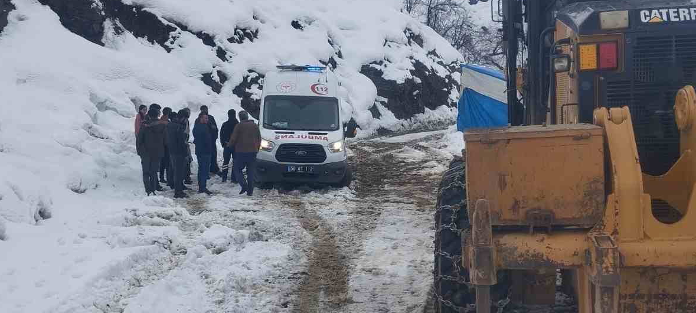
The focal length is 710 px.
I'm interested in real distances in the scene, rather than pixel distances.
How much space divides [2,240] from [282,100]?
7.54 meters

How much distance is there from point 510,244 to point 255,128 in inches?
369

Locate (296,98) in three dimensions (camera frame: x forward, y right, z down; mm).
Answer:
(14674, -1077, -1202)

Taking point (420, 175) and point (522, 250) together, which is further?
point (420, 175)

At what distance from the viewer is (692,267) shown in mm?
3876

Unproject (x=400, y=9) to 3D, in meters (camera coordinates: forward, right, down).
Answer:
(41.35, 3.03, -8.49)

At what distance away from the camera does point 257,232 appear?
9.39 meters

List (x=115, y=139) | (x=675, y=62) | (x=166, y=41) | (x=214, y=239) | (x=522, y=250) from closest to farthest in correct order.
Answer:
(x=522, y=250), (x=675, y=62), (x=214, y=239), (x=115, y=139), (x=166, y=41)

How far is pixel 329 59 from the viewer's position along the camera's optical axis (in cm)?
2955

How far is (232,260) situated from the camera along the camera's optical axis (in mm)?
7893

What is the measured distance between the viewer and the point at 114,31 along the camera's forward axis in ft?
70.3

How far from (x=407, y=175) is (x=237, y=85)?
9.55 metres

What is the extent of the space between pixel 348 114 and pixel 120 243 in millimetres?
19121

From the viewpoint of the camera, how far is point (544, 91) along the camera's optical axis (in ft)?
21.5

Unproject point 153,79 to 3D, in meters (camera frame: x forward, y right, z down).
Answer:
(20.10, -5.53, -2.19)

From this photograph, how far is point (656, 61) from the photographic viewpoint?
507 cm

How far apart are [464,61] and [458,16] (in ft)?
48.2

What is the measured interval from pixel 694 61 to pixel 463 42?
50981 millimetres

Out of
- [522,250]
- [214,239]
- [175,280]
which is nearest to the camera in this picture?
[522,250]

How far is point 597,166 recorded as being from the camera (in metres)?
4.15

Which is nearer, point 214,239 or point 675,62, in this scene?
point 675,62

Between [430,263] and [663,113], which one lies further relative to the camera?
[430,263]

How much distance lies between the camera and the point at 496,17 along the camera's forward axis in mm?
8309
